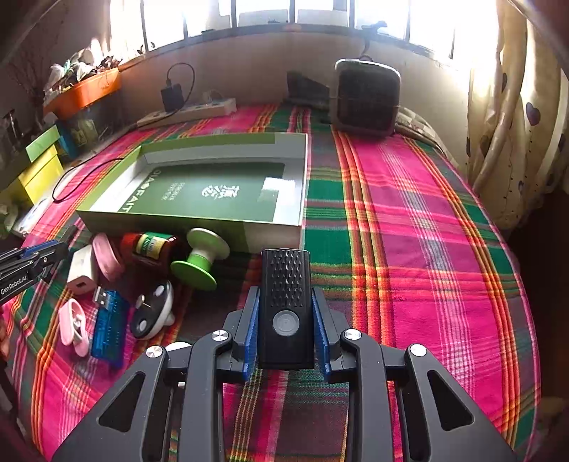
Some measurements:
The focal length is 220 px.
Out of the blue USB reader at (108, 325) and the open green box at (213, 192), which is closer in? the blue USB reader
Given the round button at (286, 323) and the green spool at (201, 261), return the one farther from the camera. the green spool
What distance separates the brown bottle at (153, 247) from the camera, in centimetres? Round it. roughly 13 centimetres
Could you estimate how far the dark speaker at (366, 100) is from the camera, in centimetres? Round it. roughly 28 centimetres
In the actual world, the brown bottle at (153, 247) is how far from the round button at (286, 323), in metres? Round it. roughly 0.10 metres
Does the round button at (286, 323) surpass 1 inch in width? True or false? false
